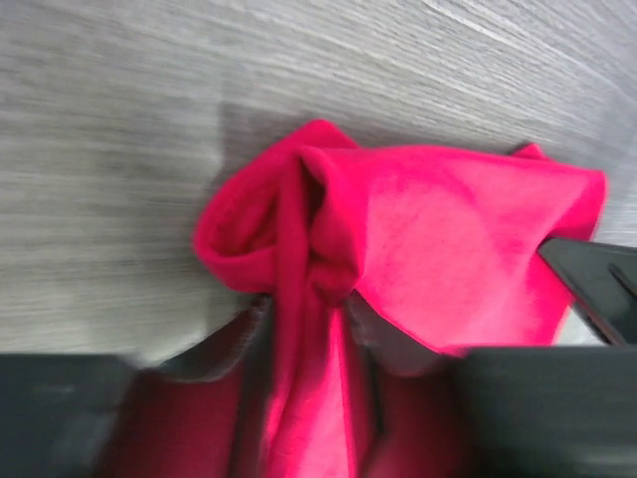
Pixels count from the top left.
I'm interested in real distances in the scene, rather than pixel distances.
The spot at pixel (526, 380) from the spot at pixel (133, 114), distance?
Roughly 10.8 cm in a straight line.
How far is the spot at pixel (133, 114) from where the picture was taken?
Looks like 10.4 cm.
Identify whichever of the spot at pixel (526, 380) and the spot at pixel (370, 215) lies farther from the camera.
The spot at pixel (370, 215), I'd say.
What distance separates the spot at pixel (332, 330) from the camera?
I'd say 14.0 cm.
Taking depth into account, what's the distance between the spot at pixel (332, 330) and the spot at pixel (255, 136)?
Straight line: 7.2 cm.
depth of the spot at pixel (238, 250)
Approximately 12.9 cm.
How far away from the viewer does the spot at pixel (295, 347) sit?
About 13.3 cm.
